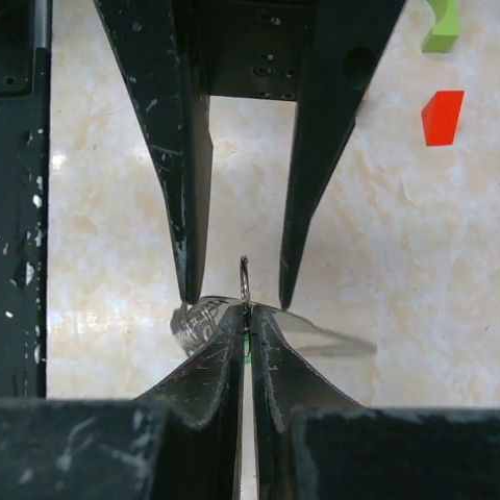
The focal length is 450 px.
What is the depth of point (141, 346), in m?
0.359
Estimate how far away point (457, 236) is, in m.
0.392
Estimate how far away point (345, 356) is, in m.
0.366
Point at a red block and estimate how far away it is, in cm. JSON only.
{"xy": [441, 114], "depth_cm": 39.2}
